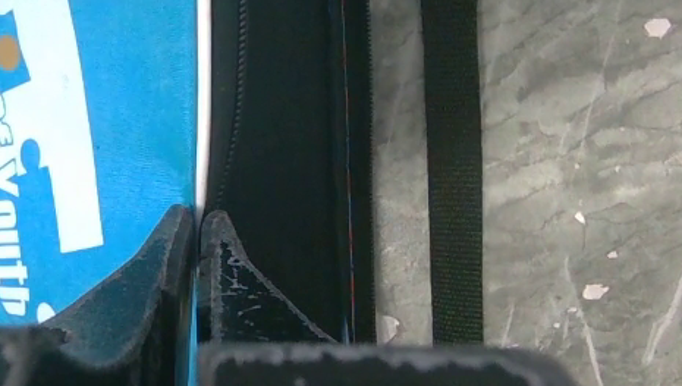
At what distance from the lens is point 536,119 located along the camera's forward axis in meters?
0.235

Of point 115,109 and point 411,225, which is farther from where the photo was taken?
point 411,225

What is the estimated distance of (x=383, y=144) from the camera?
24.3 centimetres

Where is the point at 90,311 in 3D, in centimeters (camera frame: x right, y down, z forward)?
(-3.3, 1.6, 8.1)

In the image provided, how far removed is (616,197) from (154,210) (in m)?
0.162

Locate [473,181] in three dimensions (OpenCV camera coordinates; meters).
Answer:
(0.047, -0.005, 0.244)

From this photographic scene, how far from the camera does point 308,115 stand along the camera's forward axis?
23.1 cm

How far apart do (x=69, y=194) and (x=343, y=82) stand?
110 millimetres

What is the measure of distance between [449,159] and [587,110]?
0.158 ft

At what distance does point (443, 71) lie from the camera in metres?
0.233

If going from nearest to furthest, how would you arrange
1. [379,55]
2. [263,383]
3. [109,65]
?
[263,383]
[109,65]
[379,55]

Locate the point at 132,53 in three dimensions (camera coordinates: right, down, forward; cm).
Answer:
(-7.3, -4.9, 21.1)

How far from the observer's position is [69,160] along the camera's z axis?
8.73 inches

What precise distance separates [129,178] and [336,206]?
78 millimetres

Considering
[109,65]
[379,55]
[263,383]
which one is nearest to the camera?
[263,383]

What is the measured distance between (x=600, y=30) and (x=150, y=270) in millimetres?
184

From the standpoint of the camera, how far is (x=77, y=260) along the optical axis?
0.750ft

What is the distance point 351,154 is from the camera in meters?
0.242

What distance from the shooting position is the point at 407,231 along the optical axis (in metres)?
0.252

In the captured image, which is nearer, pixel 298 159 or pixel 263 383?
pixel 263 383

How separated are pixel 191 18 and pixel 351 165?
0.081m

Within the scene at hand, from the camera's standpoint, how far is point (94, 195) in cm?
22.2

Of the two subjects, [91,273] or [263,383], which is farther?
[91,273]
